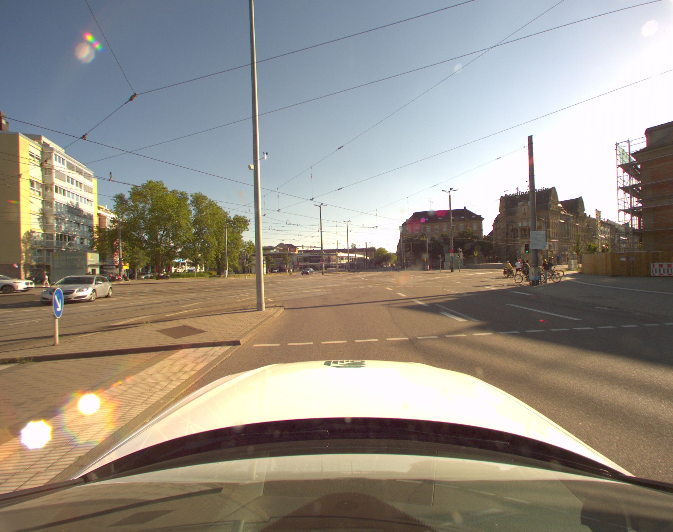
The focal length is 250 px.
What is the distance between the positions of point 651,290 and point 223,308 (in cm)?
1996

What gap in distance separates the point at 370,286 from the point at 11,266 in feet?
180

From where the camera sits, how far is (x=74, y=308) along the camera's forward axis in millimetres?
11420

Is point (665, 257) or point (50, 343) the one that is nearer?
point (50, 343)

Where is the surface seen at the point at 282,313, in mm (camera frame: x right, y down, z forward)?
(-1969, 1628, 8486)

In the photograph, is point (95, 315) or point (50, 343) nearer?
point (50, 343)

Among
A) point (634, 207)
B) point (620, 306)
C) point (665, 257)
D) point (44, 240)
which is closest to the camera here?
point (620, 306)

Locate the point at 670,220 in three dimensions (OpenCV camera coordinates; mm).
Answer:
(28073, -3667, 21499)

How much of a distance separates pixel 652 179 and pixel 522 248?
37.2 ft

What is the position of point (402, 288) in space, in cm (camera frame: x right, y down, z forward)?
(408, 157, 1682)

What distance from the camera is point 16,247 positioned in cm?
3768

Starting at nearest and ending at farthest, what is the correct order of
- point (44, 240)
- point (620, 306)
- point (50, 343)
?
point (50, 343), point (620, 306), point (44, 240)

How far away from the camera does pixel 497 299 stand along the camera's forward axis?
1161cm

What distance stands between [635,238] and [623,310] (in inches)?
881

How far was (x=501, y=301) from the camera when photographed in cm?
1076

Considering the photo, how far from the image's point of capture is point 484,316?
7.87 metres

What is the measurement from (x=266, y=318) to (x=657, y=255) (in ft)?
97.2

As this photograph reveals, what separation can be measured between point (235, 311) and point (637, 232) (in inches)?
1385

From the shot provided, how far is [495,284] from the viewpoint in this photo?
1875 centimetres

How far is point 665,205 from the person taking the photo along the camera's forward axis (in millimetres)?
21656

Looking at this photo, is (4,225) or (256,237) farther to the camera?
(4,225)

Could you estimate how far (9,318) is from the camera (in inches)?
365

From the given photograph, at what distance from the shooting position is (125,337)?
5520 millimetres
